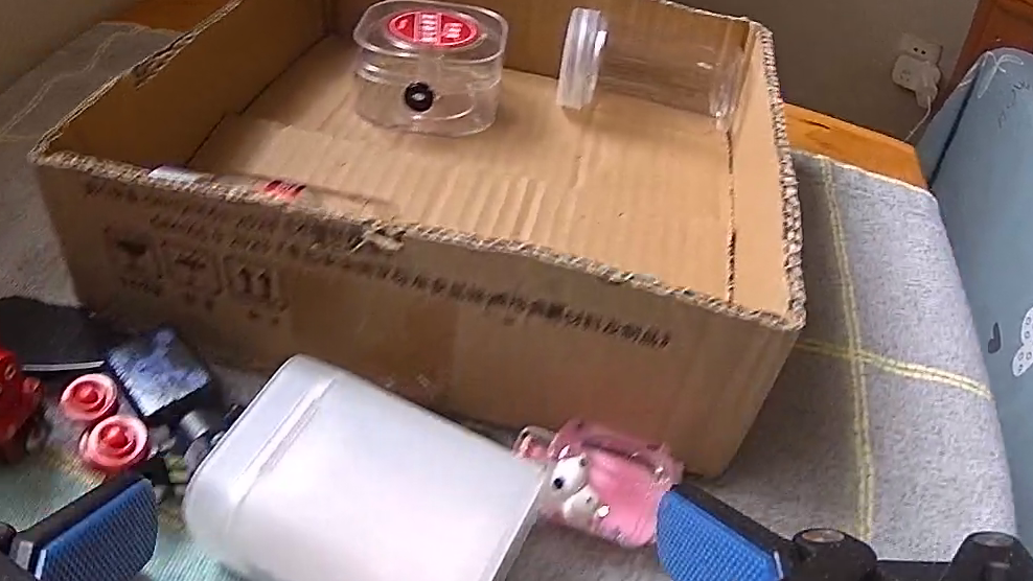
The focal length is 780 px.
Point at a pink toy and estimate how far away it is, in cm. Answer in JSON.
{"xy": [604, 478], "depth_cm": 22.3}
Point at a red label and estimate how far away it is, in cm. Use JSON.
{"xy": [433, 29], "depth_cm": 36.6}
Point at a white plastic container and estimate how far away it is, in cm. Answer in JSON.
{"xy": [364, 509], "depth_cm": 19.6}
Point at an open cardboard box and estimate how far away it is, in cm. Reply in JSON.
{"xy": [437, 279], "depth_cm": 22.2}
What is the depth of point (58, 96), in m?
0.414
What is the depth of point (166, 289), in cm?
26.4
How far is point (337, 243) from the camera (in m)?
0.225
